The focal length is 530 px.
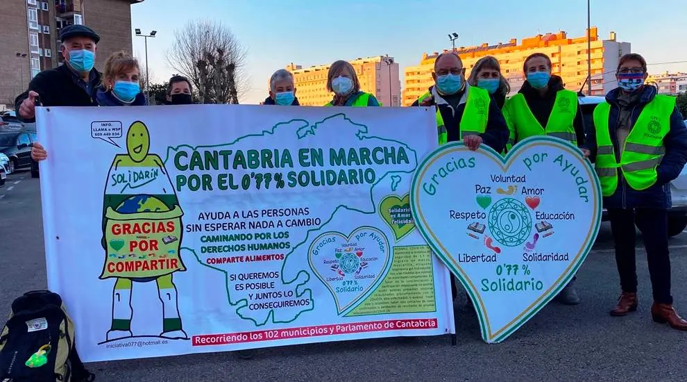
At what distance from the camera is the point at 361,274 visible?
11.5 ft

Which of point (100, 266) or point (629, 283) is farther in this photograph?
point (629, 283)

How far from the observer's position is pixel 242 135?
3.34m

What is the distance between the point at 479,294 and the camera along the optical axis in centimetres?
360

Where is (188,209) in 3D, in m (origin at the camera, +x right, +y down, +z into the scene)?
(-0.96, 0.11, 3.30)

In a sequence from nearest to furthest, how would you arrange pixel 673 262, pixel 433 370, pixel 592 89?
1. pixel 433 370
2. pixel 673 262
3. pixel 592 89

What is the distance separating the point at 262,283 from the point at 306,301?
30 centimetres

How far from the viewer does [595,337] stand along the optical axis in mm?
3678

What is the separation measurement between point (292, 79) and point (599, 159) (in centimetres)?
252

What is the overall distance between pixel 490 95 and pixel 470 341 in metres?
1.93

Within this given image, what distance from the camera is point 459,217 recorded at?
11.8ft

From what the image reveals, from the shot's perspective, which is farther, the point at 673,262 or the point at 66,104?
the point at 673,262

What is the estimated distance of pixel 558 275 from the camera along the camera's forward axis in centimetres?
369

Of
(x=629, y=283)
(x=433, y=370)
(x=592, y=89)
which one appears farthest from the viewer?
(x=592, y=89)

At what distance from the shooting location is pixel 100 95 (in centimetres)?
374

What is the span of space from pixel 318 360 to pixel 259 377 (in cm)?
40

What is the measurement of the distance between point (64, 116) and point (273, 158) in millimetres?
1260

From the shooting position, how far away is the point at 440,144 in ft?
12.7

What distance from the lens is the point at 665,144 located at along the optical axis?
3.86m

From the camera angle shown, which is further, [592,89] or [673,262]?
[592,89]

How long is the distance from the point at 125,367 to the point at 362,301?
60.8 inches

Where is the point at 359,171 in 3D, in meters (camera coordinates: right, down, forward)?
(0.11, -0.13, 3.50)

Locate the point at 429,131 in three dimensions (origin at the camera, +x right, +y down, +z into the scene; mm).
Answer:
(585, -402, 3613)
